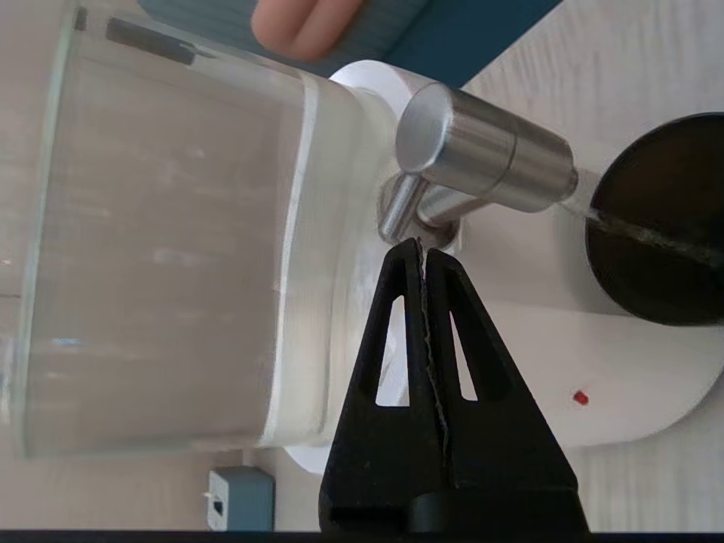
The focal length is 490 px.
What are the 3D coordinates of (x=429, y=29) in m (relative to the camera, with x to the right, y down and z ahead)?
(0.167, -0.601, 1.218)

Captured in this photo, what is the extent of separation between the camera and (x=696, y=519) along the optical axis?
29.5 cm

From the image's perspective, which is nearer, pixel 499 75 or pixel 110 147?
pixel 110 147

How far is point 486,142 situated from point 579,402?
0.503ft

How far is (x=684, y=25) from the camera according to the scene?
1.121 ft

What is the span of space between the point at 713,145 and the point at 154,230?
20.4cm

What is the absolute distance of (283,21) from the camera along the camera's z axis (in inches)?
41.86

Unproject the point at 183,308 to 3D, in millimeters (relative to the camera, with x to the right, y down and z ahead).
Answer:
(-63, 13, 174)

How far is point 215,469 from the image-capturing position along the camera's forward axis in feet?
3.332

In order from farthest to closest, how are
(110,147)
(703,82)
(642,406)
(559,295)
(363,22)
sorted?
(363,22)
(703,82)
(642,406)
(559,295)
(110,147)

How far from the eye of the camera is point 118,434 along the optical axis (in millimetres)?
173

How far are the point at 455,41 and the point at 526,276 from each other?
1.070m

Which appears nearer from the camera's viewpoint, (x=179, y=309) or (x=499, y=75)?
(x=179, y=309)

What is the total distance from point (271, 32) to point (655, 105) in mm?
941

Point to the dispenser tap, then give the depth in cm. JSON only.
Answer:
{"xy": [486, 157], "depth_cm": 13.1}

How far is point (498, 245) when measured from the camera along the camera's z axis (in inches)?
7.69

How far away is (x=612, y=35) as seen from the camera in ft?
1.295

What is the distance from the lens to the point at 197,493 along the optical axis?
3.591ft
